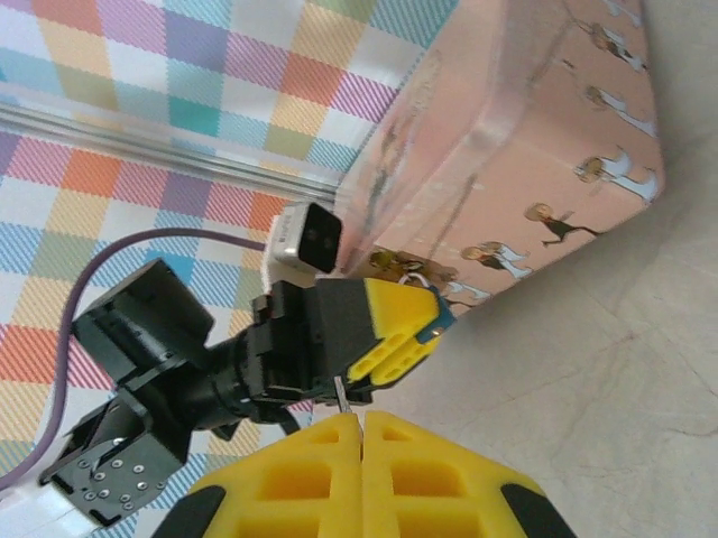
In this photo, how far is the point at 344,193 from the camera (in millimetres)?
846

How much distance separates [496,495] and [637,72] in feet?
0.768

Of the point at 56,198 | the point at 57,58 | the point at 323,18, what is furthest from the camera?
the point at 56,198

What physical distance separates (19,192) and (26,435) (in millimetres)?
424

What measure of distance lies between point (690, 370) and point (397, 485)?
18.5 cm

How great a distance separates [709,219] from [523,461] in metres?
0.171

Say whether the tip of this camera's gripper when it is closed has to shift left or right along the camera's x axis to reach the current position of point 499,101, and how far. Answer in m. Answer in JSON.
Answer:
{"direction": "right", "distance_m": 0.054}

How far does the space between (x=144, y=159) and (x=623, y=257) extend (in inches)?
34.77

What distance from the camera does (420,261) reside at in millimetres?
257

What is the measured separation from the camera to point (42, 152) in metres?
0.822

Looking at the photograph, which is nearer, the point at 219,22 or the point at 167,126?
the point at 219,22

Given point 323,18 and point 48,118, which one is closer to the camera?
point 323,18

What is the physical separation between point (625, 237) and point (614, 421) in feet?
0.319

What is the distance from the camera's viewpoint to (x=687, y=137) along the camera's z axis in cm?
21.4

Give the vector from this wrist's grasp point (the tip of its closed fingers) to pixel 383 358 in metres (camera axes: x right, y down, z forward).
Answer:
(0.015, 0.013, 0.150)

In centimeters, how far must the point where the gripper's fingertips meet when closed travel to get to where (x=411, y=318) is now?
14.4

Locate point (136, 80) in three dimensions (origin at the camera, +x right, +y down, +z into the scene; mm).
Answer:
(-358, -314, 720)

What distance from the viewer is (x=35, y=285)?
0.752m

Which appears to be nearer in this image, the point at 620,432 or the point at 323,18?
the point at 620,432

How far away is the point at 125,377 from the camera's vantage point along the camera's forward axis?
0.910 feet

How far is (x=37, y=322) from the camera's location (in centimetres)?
73.6

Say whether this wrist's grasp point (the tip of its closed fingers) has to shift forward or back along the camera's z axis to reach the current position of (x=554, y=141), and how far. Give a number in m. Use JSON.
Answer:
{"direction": "forward", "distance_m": 0.079}

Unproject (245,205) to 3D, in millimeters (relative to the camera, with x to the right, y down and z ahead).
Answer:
(-229, -137, 930)

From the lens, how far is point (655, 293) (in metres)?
0.213

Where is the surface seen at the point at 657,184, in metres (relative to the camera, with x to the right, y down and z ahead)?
(0.128, -0.036, 0.184)

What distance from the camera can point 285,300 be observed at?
0.256m

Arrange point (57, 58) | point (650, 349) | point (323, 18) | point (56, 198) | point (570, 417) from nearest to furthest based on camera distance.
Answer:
point (650, 349) → point (570, 417) → point (323, 18) → point (57, 58) → point (56, 198)
